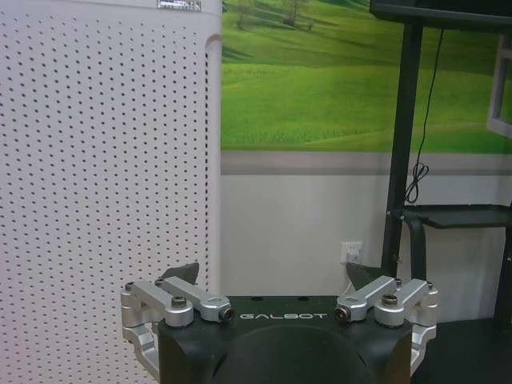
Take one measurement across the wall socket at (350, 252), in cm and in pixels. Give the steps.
Physical size ≈ 8.1 cm
Opposite edges: (341, 252), (362, 252)
Size in the image = 362 − 341 = 21 px
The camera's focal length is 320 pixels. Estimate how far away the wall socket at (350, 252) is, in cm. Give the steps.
Depth = focal length × physical size / size in the image = 320 × 8.1 / 21 = 123.4 cm
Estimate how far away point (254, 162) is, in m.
1.11
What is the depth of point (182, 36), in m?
0.53
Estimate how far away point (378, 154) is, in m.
1.17
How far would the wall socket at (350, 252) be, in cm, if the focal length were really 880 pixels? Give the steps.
Depth = focal length × physical size / size in the image = 880 × 8.1 / 21 = 339.4 cm
